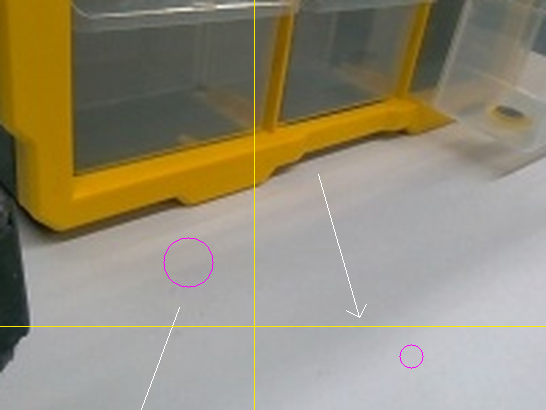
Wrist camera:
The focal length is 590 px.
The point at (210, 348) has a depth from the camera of 0.22 m.
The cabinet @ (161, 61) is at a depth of 0.26 m.
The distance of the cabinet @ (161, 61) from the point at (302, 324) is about 0.13 m.
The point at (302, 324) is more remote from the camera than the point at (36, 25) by 0.03 m.
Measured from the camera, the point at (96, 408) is 0.19 m away.
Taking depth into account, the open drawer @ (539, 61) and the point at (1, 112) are 0.28 m apart.
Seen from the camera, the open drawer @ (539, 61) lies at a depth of 0.33 m.
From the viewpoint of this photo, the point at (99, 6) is 0.22 m away.
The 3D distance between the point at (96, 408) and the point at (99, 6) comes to 0.14 m.
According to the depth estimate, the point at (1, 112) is 0.22 m from the camera.
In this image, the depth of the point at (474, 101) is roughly 0.37 m.
